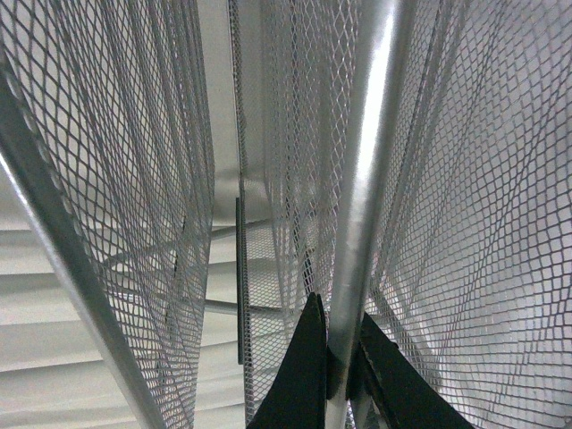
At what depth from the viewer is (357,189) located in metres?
0.065

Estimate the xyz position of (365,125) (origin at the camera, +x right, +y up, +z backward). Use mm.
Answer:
(14, 16, -61)

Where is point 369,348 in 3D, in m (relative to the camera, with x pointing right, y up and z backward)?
(0.017, -0.027, -0.074)

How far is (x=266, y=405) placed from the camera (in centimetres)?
6.2

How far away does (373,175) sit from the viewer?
64 millimetres

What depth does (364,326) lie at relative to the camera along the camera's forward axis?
0.078m

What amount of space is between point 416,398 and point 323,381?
0.055 feet

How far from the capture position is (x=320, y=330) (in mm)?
78

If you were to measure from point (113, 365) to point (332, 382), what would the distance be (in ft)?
0.208

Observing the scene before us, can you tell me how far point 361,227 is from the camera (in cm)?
6.7

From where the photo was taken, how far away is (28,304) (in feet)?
1.610

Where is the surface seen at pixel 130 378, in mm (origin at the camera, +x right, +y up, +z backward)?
(-47, -49, -108)

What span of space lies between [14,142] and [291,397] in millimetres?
76

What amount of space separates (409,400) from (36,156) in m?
0.091

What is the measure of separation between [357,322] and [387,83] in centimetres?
4.7

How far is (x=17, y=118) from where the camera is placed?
75 millimetres

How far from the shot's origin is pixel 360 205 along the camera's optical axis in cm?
6.5
